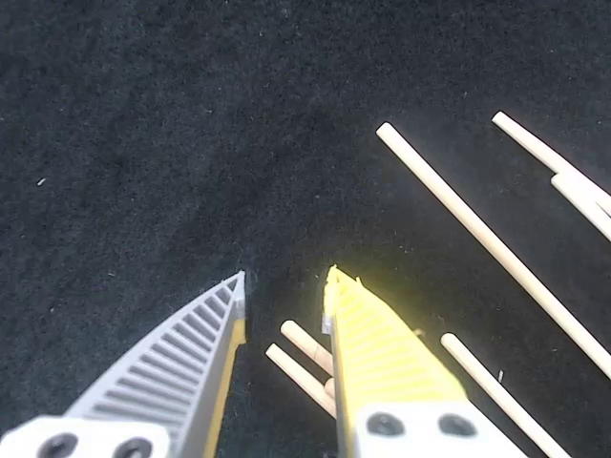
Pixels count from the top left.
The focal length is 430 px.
<question>So how far away from us is pixel (576, 93) in this picture in meters? Leave out the unit.</question>
<answer>0.173</answer>
<question>Quick one: pixel (96, 319) nearer the lens than pixel (69, 429)? (Y/N)</question>
<answer>N.</answer>
<question>Looking at this photo, what's the depth of pixel (439, 198) in meters? Leave out the unit.</question>
<answer>0.162</answer>
<question>what depth is pixel (368, 114) at
Measure in meters. Leave out the unit.</question>
<answer>0.164</answer>
